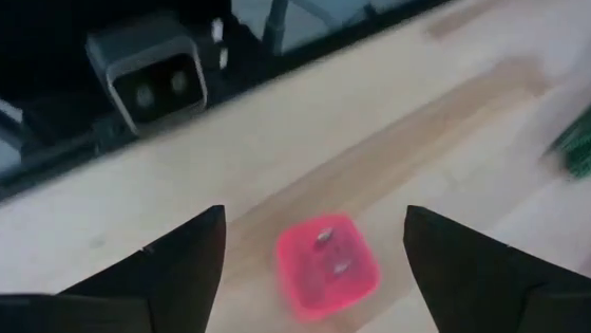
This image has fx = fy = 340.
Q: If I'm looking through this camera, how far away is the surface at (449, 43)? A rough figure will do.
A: 10 in
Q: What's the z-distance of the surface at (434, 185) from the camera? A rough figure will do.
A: 8 in
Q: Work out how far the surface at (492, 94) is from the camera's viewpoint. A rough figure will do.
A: 9 in
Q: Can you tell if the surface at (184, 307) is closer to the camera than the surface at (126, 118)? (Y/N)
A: Y
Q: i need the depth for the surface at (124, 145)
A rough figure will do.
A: 7 in
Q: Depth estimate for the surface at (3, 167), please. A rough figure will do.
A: 7 in
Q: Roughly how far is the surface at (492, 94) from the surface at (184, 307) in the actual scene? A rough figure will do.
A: 9 in
